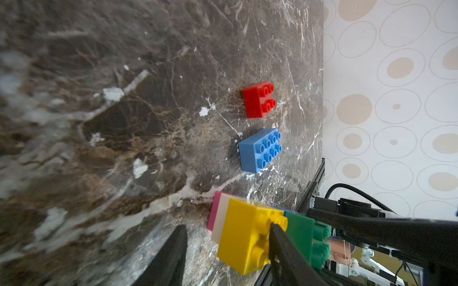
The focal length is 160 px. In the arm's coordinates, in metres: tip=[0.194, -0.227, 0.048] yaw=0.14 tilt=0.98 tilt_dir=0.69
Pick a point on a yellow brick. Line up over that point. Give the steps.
Yellow brick: pixel (242, 237)
Spot straight below the gripper: (226, 233)
Offset right in the picture ≈ -0.004 m
Offset up in the picture ≈ 0.005 m, ignoring height (the point only appears below the landing spot because of the viewpoint)
Picture right, in the arm's axes = (cos(yaw), sin(yaw)) = (cos(0.14), sin(0.14)) = (0.990, 0.140)
Picture up, in the arm's axes = (-sin(yaw), cos(yaw)) = (-0.140, 0.990)
Move = offset right · picture right + offset up · picture up = -0.004 · (0.990, 0.140) + 0.005 · (-0.140, 0.990) = (-0.005, 0.004) m
Goal = tip + move = (0.194, -0.227) + (-0.005, 0.004) = (0.189, -0.223) m
Distance to move = √((-0.005)² + 0.004²) = 0.006 m
Lined up to begin with (within 0.02 m)? 0.006 < 0.02, so yes
